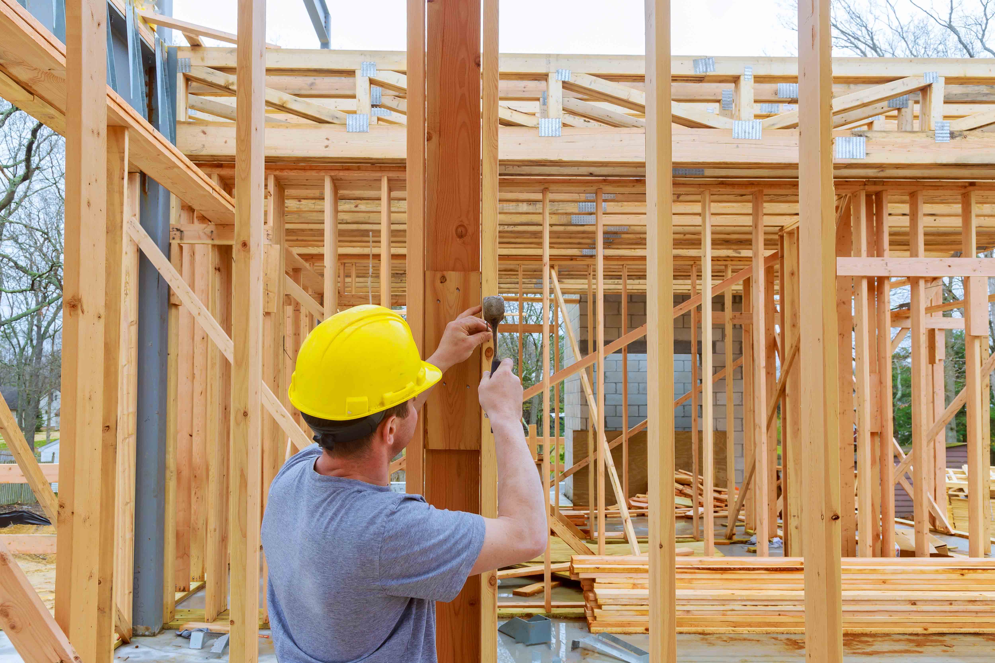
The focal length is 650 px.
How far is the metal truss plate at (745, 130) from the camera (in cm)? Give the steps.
Endpoints: (732, 129), (761, 129)
Actual size ≈ 22.6 cm
Size in the image = 761 - 732 = 29 px
Distance from the camera = focal length * actual size / size in the image = 650 * 22.6 / 29 = 506.6 cm
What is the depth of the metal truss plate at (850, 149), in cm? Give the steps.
Endpoints: (835, 147), (865, 147)
Actual size ≈ 23.7 cm
Size in the image = 865 - 835 = 30 px
Distance from the camera = focal length * actual size / size in the image = 650 * 23.7 / 30 = 513.5 cm
